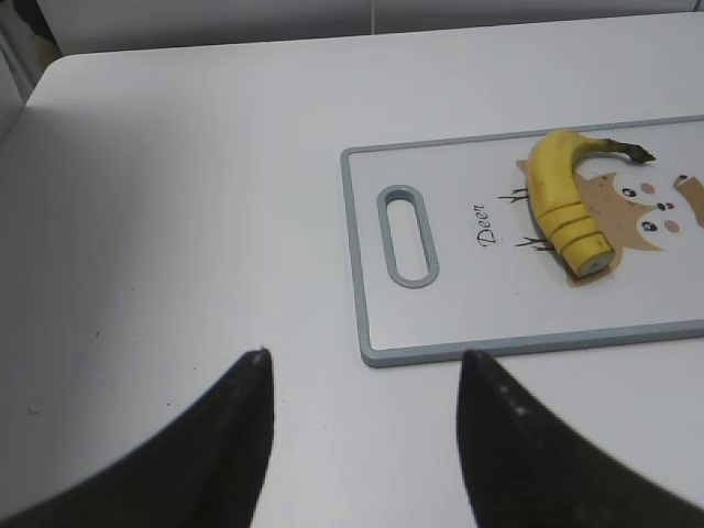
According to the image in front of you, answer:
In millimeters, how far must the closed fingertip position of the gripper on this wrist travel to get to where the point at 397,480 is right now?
235

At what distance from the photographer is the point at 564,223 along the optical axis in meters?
0.412

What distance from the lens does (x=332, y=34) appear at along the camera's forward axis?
0.694m

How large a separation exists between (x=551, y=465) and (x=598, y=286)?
1.208 feet

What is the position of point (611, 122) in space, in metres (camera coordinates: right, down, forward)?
(0.253, -0.122, 0.539)

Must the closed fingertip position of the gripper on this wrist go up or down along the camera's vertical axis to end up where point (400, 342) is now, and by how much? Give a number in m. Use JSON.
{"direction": "down", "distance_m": 0.036}

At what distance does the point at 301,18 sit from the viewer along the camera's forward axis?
0.675m

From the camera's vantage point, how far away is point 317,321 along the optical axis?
402mm

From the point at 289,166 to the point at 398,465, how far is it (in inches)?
11.56

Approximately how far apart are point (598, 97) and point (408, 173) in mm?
233

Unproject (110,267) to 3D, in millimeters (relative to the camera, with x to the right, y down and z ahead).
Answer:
(-200, 18, 444)

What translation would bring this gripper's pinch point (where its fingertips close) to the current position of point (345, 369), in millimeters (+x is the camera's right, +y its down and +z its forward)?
(-9, 53, 256)

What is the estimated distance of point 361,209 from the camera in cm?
47.0

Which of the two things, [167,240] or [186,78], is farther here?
[186,78]

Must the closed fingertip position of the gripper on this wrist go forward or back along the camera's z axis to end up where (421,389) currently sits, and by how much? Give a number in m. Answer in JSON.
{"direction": "forward", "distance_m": 0.245}

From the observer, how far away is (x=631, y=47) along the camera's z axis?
62.6cm

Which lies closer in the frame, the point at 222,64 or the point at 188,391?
the point at 188,391

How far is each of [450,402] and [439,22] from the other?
1.685ft

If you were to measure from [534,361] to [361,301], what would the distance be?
0.423ft

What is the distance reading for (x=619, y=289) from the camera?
1.332 feet

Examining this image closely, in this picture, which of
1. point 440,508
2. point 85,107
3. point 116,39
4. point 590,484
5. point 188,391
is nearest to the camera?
point 590,484

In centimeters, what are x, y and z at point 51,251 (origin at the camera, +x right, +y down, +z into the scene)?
(-25.5, 0.4, 45.8)

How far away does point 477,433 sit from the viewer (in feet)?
0.338

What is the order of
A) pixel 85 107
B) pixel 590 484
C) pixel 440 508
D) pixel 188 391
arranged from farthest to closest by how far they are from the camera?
pixel 85 107, pixel 188 391, pixel 440 508, pixel 590 484

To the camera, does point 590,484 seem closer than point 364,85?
Yes

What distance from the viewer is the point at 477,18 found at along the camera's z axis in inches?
27.18

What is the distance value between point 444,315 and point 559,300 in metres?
0.086
